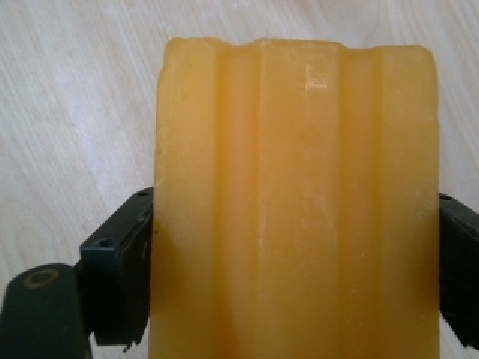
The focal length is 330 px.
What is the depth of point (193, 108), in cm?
7.4
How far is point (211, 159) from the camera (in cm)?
7.3
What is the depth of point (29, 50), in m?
0.143
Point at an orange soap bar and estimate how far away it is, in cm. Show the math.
Location: (297, 202)
Edge pixels: (153, 198), (437, 198)
Span in pixels = 437 - 153 = 284 px
True span ~ 6.5 cm
Depth = focal length * true span / span in pixels = 330 * 6.5 / 284 = 7.6 cm
